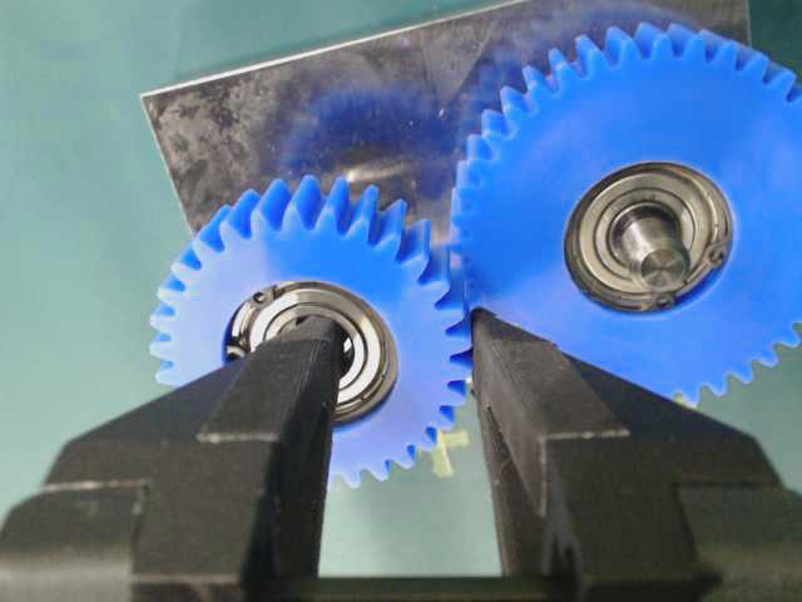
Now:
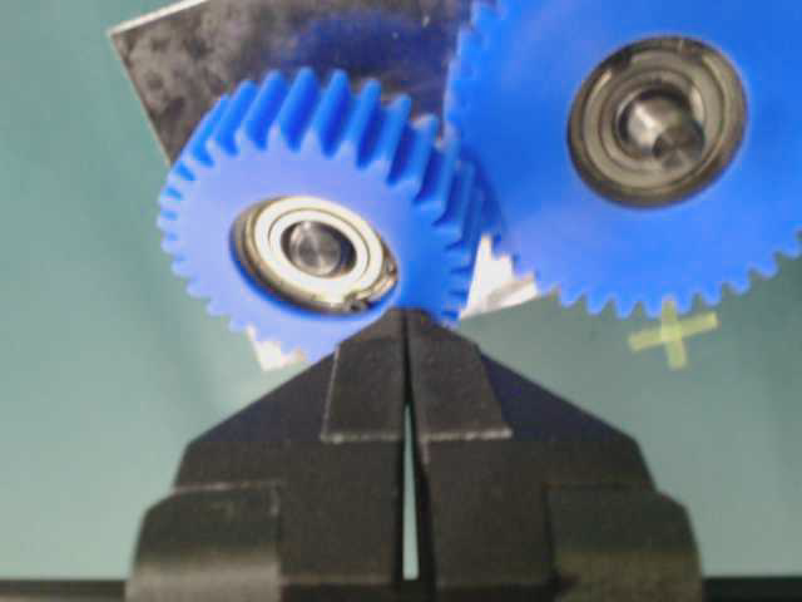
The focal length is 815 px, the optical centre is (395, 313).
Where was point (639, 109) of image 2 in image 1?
[633, 225]
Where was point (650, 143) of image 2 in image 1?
[639, 261]
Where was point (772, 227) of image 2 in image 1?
[749, 341]
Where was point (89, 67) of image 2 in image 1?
[118, 120]
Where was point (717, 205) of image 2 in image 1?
[699, 316]
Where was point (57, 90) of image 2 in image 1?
[84, 139]
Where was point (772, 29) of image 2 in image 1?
[762, 164]
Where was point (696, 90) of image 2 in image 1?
[687, 212]
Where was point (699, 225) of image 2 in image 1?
[682, 333]
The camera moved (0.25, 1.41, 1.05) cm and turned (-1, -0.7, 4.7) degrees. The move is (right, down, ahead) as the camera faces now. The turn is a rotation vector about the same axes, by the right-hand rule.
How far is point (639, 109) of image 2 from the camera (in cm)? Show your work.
In image 1: (633, 225)
Lens distortion: small
Corrected for the turn = (633, 225) rotated by (1, 0.7, -4.7) degrees = (636, 191)
Parallax in y = 191 - 109 = 82 px
Pixels from centre = 191 - 313 = -122 px
Depth = (focal length · move down - pixels from centre · move ahead) / parallax = (815 · 1.41 - (-122) · 1.05) / 82 = (1149.15 - (-128.1)) / 82 = 1277.25 / 82 = 15.6 cm
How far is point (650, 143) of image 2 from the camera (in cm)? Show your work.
In image 1: (639, 261)
Lens distortion: small
Corrected for the turn = (639, 261) rotated by (1, 0.7, -4.7) degrees = (645, 226)
Parallax in y = 226 - 143 = 83 px
Pixels from centre = 226 - 313 = -87 px
Depth = (focal length · move down - pixels from centre · move ahead) / parallax = (815 · 1.41 - (-87) · 1.05) / 83 = (1149.15 - (-91.35)) / 83 = 1240.5 / 83 = 14.9 cm
